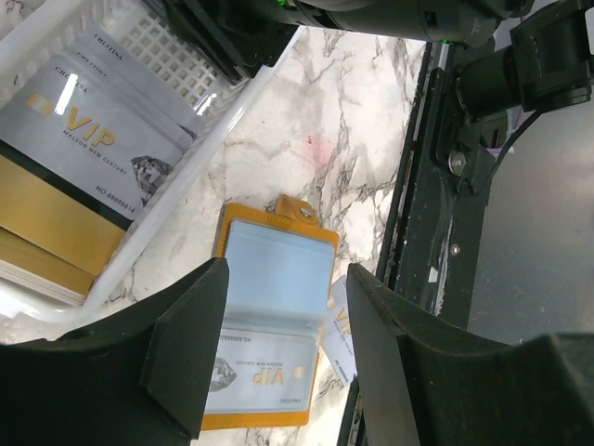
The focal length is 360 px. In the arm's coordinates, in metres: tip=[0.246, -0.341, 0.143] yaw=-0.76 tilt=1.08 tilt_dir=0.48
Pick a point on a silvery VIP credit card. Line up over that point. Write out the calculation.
Silvery VIP credit card: at (263, 372)
Where the gripper would land: (197, 271)
Offset right in the image ≈ 0.048 m
Offset up in the image ≈ -0.074 m
Image right, in the arm's axes = (cos(yaw), sin(yaw)) = (cos(-0.76), sin(-0.76)) = (0.725, -0.689)
Image up, in the arm's axes = (-sin(yaw), cos(yaw)) = (0.689, 0.725)
Move = offset right × image right + offset up × image up = 0.048 × (0.725, -0.689) + (-0.074) × (0.689, 0.725) = (-0.016, -0.087) m
Goal = tip + move = (0.246, -0.341) + (-0.016, -0.087) = (0.230, -0.428) m
Length of the move = √((-0.016)² + (-0.087)²) = 0.088 m
Lined up to begin with (within 0.02 m)? 0.088 ≥ 0.02, so no
